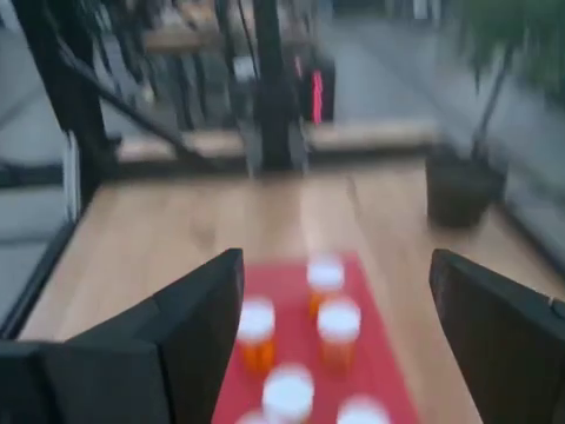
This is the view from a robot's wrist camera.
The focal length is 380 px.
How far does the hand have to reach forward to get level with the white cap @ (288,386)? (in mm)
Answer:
~148mm
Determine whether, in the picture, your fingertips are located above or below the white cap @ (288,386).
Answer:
above
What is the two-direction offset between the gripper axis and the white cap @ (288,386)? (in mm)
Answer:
left by 19mm / down by 193mm
